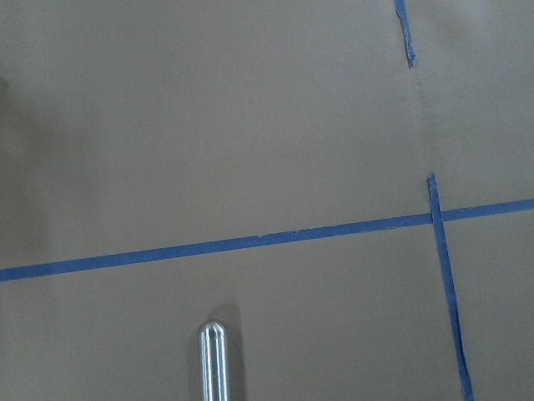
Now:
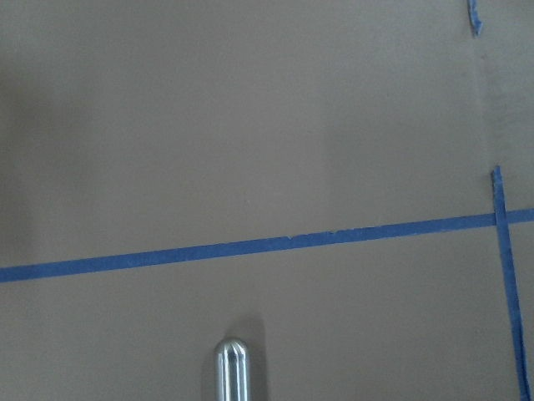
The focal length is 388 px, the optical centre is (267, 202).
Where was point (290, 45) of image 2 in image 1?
[258, 79]
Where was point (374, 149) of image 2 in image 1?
[328, 162]
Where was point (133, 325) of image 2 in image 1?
[130, 311]
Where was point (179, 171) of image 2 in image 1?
[168, 184]
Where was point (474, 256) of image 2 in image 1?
[415, 249]
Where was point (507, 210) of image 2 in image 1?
[442, 210]
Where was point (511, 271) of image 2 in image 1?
[447, 261]
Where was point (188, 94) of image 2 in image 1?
[174, 121]
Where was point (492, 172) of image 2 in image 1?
[428, 179]
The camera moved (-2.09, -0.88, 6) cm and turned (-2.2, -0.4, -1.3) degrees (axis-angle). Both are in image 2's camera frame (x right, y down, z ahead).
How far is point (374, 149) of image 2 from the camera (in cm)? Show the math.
Same point in image 1: (328, 162)
Lens distortion: small
With the camera's turn undone = (328, 162) rotated by (2.2, 0.4, 1.3) degrees = (332, 148)
Shift in x = 332 - 374 = -42 px
Pixels from centre = 332 - 267 = 65 px
Depth = (focal length · move right - pixels from centre · move ahead) / shift = (388 · (-2.09) - 65 · 6) / (-42) = (-810.92 - 390) / (-42) = -1200.92 / (-42) = 28.6 cm
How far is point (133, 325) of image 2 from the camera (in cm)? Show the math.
Same point in image 1: (130, 311)
Lens distortion: small
With the camera's turn undone = (130, 311) rotated by (2.2, 0.4, 1.3) degrees = (132, 292)
Shift in y = 292 - 325 = -33 px
Pixels from centre = 292 - 202 = 90 px
Depth = (focal length · move down - pixels from centre · move ahead) / shift = (388 · (-0.88) - 90 · 6) / (-33) = (-341.44 - 540) / (-33) = -881.44 / (-33) = 26.7 cm
